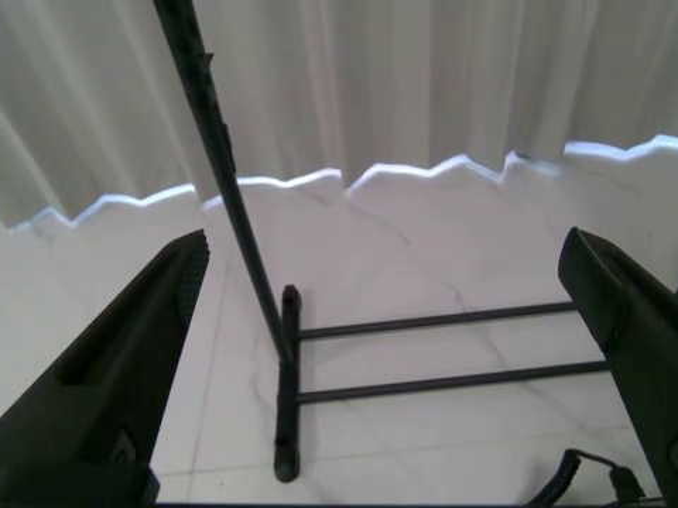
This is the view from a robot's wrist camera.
[request] Give me the range from the camera to point <519, 199>. Give it in cm.
[reply] 120.7
[request] If you stretched a string from point <540, 171> straight to point <445, 469>, how long would it be? Give it in cm.
[reply] 89.7
[request] how far away is point <445, 469> from the camera in this shot
Give it in cm.
[reply] 73.9
[request] How far from the camera would you say point <191, 466> is? Give it in cm.
[reply] 79.2
[request] Of point <291, 455> and point <420, 281>, which sits deeper in the scene?
[reply] point <420, 281>
[request] Report the depth value at point <516, 326>. Give it in cm.
[reply] 91.7
[request] Less than 200 centimeters between the lens and point <540, 171>?
[reply] Yep
